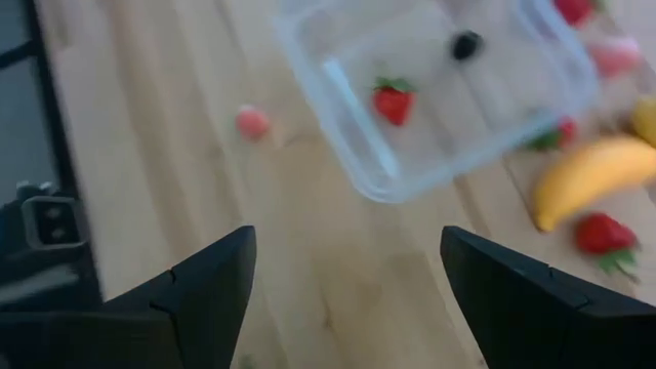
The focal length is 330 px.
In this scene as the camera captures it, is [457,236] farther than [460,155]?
No

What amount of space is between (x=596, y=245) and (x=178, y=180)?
1.102 feet

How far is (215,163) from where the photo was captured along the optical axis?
0.299 m

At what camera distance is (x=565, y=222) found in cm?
25.9

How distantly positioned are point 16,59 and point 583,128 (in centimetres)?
54.0

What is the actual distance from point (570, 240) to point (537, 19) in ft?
0.611

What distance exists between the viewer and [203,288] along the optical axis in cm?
6.7

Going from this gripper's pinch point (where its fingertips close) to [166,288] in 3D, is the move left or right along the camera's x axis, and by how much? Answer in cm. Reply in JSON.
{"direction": "left", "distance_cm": 4.2}

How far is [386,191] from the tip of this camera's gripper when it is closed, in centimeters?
17.4

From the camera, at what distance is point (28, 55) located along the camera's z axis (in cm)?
34.2

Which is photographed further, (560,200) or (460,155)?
(460,155)

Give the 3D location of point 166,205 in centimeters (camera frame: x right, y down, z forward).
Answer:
(-14.3, 1.8, 29.9)

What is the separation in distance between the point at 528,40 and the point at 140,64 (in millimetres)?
356

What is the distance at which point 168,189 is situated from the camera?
0.988 feet

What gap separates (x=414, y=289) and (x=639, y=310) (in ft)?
0.708

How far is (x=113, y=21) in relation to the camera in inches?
13.23

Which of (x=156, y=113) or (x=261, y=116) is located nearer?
(x=261, y=116)

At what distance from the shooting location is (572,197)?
0.786 ft

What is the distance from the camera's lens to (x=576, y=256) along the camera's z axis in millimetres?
254

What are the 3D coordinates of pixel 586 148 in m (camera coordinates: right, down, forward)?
(0.192, -0.027, 0.244)

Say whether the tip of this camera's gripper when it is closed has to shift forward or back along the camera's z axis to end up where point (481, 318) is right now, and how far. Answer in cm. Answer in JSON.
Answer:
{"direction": "back", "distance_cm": 2.3}

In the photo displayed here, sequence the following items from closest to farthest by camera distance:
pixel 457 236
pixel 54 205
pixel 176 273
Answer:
pixel 176 273
pixel 457 236
pixel 54 205

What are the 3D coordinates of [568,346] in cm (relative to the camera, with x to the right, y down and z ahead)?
(4.4, 3.0, 6.0)

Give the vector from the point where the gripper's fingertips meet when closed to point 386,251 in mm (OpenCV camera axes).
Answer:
(39, 35, 162)

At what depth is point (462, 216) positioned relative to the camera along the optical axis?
268 millimetres

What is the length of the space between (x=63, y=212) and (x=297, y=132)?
8.44 inches

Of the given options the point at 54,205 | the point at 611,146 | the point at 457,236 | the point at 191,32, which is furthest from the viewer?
the point at 191,32
